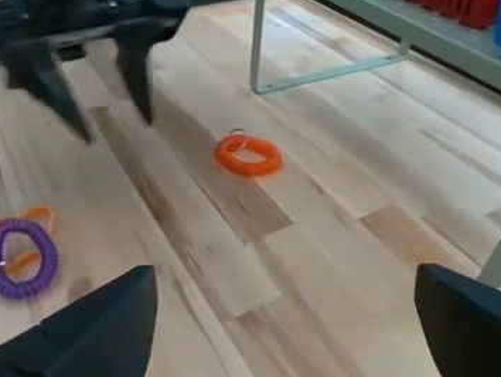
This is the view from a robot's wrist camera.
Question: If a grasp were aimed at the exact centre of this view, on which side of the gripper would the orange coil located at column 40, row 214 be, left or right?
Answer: left

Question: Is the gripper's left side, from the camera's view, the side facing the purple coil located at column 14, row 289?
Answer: yes

